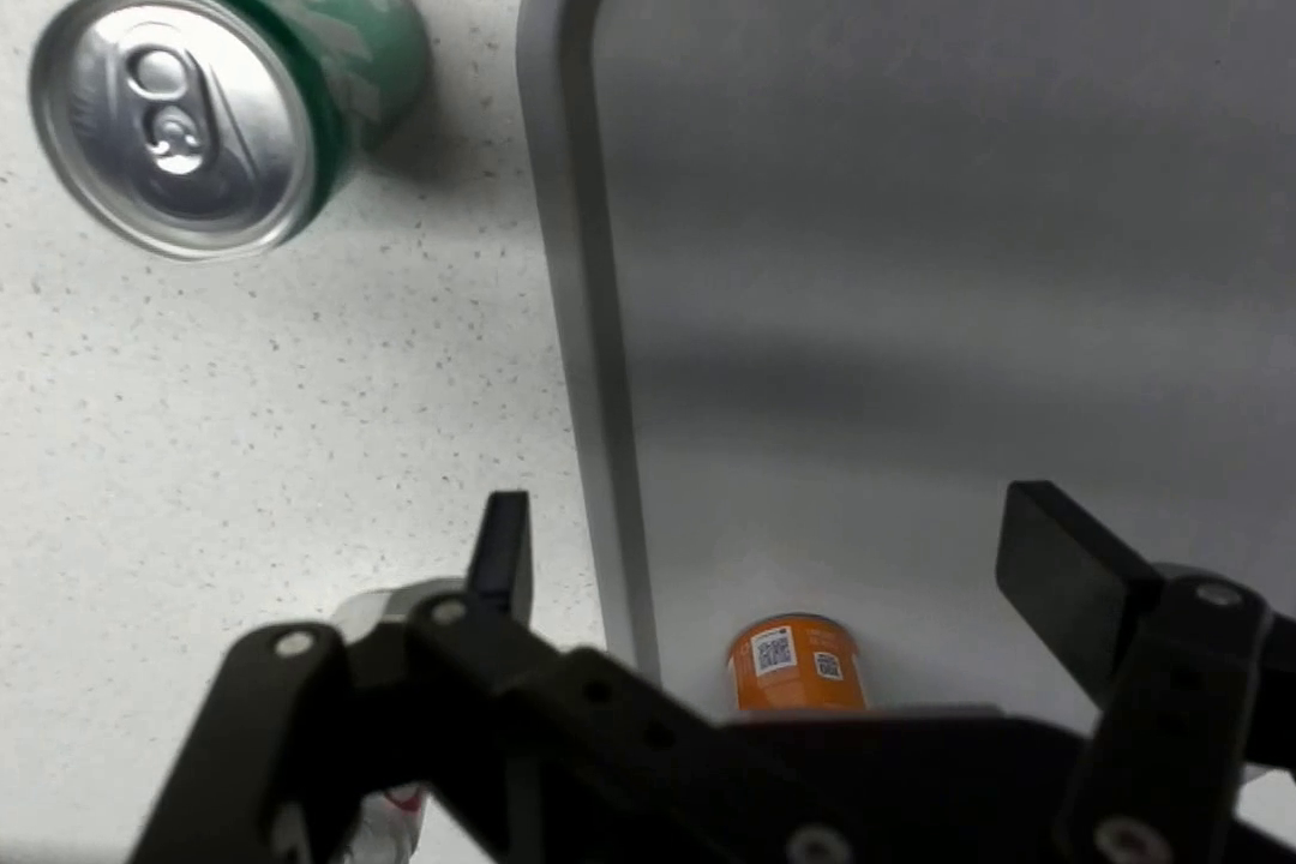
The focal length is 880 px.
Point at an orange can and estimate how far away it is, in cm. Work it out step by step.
Location: (793, 670)
Endpoints: (727, 662), (856, 661)
Size in the image = sqrt((856 - 727)^2 + (662 - 661)^2) = 129 px
Real size ≈ 5.3 cm
Depth = focal length * real size / size in the image = 880 * 5.3 / 129 = 36.2 cm
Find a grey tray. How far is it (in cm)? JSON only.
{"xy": [954, 232], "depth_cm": 28.2}
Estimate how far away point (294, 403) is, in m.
0.324
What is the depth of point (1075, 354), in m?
0.305
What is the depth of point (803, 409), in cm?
31.9
